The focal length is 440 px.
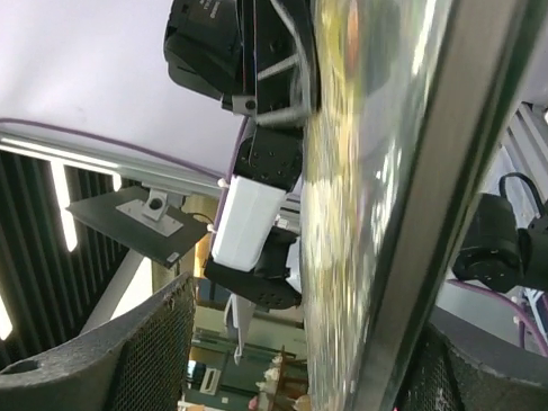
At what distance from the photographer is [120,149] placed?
0.865 metres

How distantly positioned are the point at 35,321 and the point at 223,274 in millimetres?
3667

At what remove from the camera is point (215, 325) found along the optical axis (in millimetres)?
5622

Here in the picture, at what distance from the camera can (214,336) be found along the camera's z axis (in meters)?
5.579

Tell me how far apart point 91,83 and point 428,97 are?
0.834 meters

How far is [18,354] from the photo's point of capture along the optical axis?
346.9 centimetres

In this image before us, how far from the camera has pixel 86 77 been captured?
781 millimetres

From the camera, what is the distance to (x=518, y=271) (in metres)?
0.422

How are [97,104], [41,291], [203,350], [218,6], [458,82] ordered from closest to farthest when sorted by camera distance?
[458,82] < [218,6] < [97,104] < [41,291] < [203,350]

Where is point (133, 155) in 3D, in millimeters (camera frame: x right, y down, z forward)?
(-272, -96, 867)

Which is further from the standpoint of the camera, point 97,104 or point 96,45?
point 97,104

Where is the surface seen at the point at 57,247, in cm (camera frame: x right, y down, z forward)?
(-175.2, 34.0, 361.5)

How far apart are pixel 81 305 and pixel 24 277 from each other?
1.032 meters

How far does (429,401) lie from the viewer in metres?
0.089

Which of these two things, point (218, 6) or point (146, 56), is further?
point (146, 56)

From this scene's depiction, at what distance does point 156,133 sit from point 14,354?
3390mm

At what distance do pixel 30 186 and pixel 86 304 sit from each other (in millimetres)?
1634

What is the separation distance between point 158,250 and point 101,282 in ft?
13.046

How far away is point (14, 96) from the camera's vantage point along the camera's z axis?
83.1cm

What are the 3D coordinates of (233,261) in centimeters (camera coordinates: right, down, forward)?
(-4.8, 6.7, 52.5)

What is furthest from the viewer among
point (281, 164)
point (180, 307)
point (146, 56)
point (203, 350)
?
point (203, 350)

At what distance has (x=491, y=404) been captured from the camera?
0.061m

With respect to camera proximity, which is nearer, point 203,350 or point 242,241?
point 242,241
